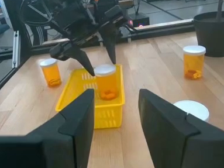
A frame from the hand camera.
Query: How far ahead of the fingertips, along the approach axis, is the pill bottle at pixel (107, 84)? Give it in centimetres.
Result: approx. 25.7 cm
